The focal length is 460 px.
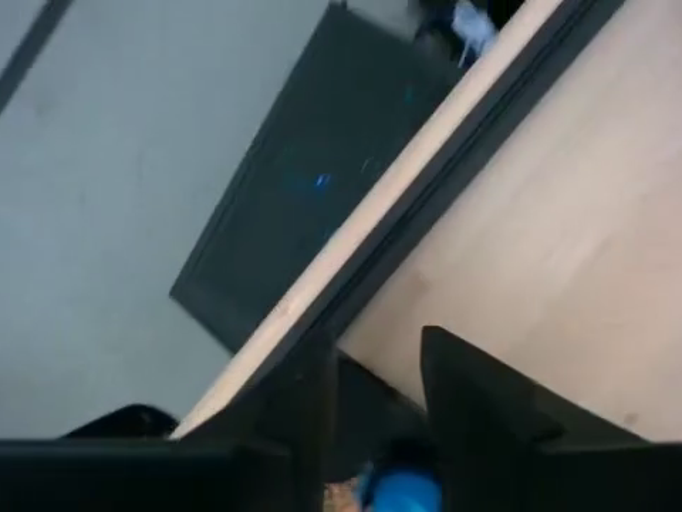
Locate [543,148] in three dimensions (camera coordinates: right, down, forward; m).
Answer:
(0.091, -0.048, 0.209)

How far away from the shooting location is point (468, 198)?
215 mm

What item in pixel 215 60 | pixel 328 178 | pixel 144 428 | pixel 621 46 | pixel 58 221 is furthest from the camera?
pixel 58 221

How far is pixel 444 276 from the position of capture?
21.7 cm

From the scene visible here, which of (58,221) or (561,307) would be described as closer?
(561,307)

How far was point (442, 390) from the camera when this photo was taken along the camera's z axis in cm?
8.8

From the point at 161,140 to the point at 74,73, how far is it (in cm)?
31.0

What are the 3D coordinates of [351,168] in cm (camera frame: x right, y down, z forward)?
(1.3, -10.9, 58.1)

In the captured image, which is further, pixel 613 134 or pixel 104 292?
pixel 104 292

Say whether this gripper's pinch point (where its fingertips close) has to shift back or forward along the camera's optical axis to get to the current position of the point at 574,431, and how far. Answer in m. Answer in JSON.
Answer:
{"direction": "back", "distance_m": 0.050}

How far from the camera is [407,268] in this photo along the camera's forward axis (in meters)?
0.220

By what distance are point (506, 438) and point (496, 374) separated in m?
0.017

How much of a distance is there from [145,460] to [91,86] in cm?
135.1

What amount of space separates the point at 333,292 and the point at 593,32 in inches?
6.18

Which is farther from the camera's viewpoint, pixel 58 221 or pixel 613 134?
pixel 58 221

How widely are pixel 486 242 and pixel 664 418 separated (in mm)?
108

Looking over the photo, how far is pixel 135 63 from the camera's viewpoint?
1125mm

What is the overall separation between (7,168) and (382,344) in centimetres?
136.5

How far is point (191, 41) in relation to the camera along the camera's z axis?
1.096 m

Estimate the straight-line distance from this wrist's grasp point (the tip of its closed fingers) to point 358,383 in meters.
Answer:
0.122

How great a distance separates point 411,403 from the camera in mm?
221

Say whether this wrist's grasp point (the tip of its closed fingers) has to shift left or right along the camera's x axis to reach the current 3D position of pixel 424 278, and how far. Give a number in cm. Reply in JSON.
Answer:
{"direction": "right", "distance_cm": 3.1}

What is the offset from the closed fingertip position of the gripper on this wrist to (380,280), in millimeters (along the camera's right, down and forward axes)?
(10, -9, 105)

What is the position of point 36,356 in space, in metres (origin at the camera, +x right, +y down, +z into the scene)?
(-0.808, 0.266, 1.191)

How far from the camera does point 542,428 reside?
0.060 m

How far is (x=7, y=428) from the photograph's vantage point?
1.212 m

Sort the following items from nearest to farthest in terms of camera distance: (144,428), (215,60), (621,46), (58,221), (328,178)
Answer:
(621,46)
(144,428)
(328,178)
(215,60)
(58,221)
